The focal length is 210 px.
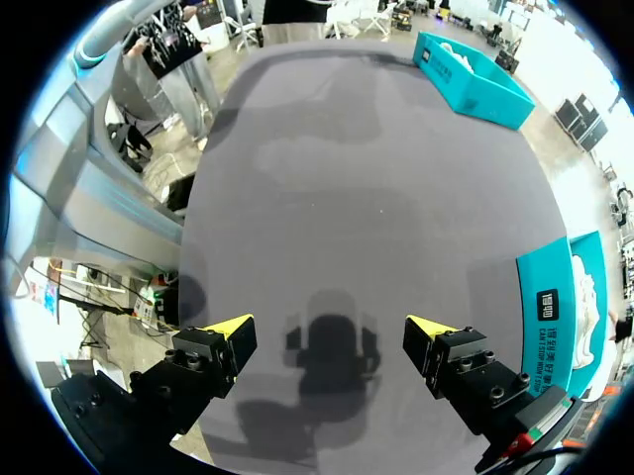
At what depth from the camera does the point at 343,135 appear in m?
0.379

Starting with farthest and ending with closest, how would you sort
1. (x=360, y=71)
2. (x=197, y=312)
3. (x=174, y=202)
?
(x=174, y=202)
(x=360, y=71)
(x=197, y=312)

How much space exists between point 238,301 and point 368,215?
0.804 ft

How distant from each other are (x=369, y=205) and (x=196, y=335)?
1.003ft

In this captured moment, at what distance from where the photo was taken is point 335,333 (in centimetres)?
27.5

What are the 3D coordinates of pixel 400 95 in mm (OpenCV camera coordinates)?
(185, -391, 426)

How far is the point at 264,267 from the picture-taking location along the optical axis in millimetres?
305

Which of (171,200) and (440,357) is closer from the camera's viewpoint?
(440,357)

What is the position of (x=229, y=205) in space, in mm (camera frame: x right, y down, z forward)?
(-182, -68, 339)

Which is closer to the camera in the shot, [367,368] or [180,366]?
[180,366]

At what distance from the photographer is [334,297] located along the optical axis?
291mm

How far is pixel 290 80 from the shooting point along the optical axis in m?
0.457

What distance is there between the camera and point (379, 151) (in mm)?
365

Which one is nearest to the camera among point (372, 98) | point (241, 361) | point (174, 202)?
point (241, 361)

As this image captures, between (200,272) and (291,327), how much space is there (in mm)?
182

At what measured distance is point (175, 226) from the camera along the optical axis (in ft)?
1.997

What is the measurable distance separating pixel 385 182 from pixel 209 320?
1.238ft

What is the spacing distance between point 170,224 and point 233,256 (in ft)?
1.624

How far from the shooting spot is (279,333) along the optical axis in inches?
10.88

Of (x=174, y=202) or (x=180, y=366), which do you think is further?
(x=174, y=202)

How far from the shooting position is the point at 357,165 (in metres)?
0.355

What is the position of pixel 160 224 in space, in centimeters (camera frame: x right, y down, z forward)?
(-55.8, -6.3, 51.7)

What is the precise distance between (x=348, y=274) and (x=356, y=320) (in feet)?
0.221
